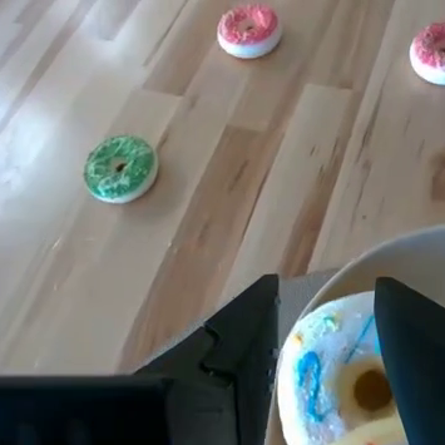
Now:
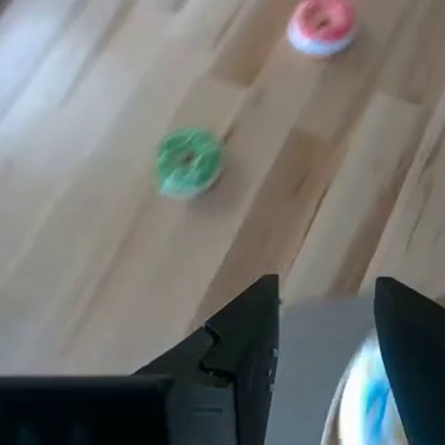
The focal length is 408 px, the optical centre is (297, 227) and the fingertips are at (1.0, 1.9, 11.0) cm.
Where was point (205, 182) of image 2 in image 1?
[140, 186]
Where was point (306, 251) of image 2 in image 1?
[250, 238]
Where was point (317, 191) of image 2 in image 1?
[256, 180]
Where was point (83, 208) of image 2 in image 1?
[14, 228]
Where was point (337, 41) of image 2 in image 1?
[265, 43]
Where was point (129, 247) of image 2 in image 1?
[64, 259]
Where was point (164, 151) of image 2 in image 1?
[95, 159]
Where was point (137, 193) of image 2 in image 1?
[70, 204]
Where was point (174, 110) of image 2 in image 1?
[109, 127]
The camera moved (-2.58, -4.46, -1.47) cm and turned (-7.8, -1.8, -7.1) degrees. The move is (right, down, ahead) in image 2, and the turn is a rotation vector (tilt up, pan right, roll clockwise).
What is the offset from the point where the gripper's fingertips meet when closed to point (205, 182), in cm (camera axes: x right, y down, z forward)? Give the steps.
Same point in image 1: (140, 186)
Lens distortion: small
Without the rotation = (140, 186) rotated by (7.8, 1.8, 7.1) degrees = (160, 111)
Disparity in y = 111 - 182 = -71 px
Pixels from centre = 111 - 227 = -116 px
Depth = (focal length * move down - pixels from centre * move ahead) / disparity = (408 * (-4.46) - (-116) * (-1.47)) / (-71) = (-1819.68 - 170.52) / (-71) = -1990.2 / (-71) = 28.0 cm
Right of the camera = (x - centre x) * depth / focal length = (205 - 297) * 28.0 / 408 = -6.3 cm
Down from the camera = (y - centre y) * depth / focal length = (182 - 227) * 28.0 / 408 = -3.1 cm
From the fingertips = (right, down, depth) - fingertips = (-6.3, -3.1, 28.0) - (1.0, 1.9, 11.0) = (-7.3, -5.0, 17.0) cm
Would closing now pinch that exact spot? no
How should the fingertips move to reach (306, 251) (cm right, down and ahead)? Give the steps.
Same point in image 1: (250, 238)
Lens distortion: small
Without the rotation = (250, 238) rotated by (7.8, 1.8, 7.1) degrees = (265, 177)
Disparity in y = 177 - 251 = -74 px
Pixels from centre = 177 - 227 = -50 px
Depth = (focal length * move down - pixels from centre * move ahead) / disparity = (408 * (-4.46) - (-50) * (-1.47)) / (-74) = (-1819.68 - 73.5) / (-74) = -1893.18 / (-74) = 25.6 cm
Right of the camera = (x - centre x) * depth / focal length = (306 - 297) * 25.6 / 408 = 0.6 cm
Down from the camera = (y - centre y) * depth / focal length = (251 - 227) * 25.6 / 408 = 1.5 cm
From the fingertips = (right, down, depth) - fingertips = (0.6, 1.5, 25.6) - (1.0, 1.9, 11.0) = (-0.4, -0.4, 14.6) cm
Would closing now pinch that exact spot? no
